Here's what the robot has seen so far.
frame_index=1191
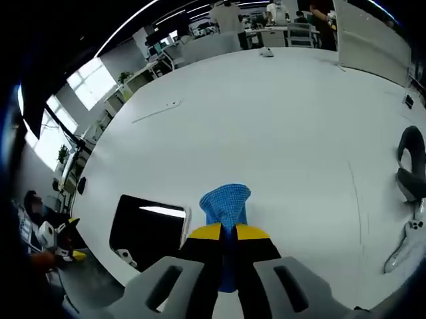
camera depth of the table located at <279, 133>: 25.7 centimeters
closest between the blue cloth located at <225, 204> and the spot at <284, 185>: The blue cloth located at <225, 204>
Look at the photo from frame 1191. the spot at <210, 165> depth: 26.7 centimeters
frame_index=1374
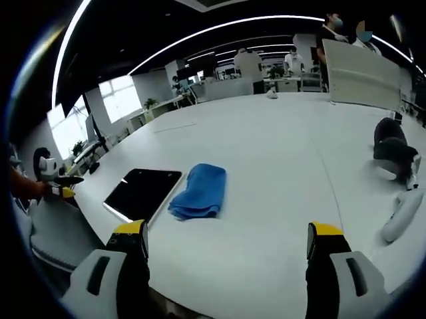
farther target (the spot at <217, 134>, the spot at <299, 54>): The spot at <299, 54>
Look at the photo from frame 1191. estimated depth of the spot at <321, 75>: 33.1 centimeters
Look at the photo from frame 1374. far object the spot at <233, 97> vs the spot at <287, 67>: The spot at <287, 67>
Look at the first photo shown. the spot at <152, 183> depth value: 29.1 centimeters
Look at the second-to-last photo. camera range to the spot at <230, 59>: 61.7 centimeters
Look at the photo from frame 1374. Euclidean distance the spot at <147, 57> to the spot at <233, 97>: 492.6 centimeters
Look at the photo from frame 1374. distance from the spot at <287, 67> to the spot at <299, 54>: 50.7 centimeters
